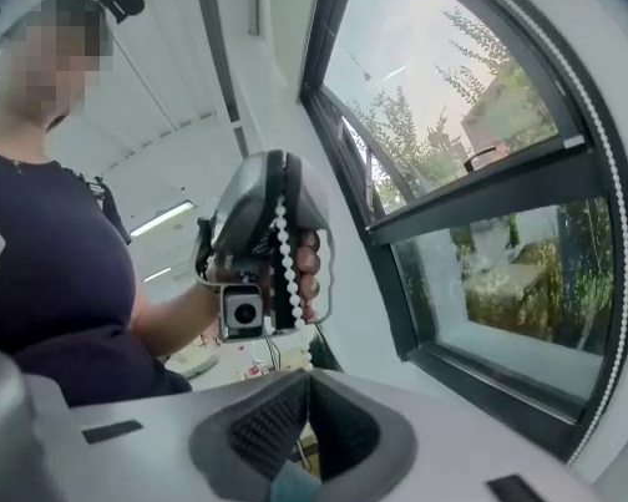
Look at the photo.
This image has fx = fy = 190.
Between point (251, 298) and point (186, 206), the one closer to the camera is point (251, 298).
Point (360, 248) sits 0.79 meters from the camera.
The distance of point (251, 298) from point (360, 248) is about 0.69 meters.
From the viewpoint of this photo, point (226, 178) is 2.89 meters away.
